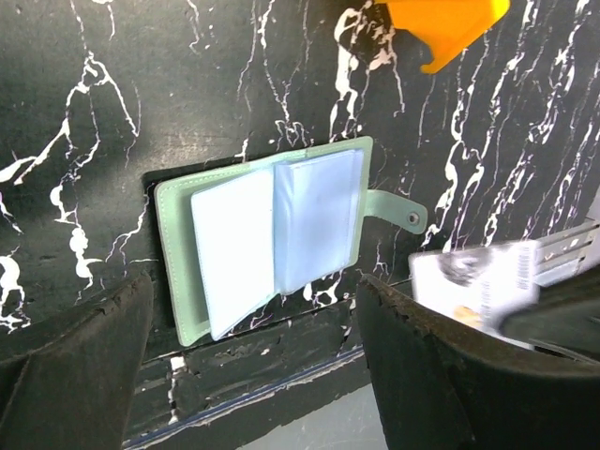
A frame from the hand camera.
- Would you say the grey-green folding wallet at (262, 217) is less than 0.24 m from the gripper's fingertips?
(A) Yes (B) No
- A
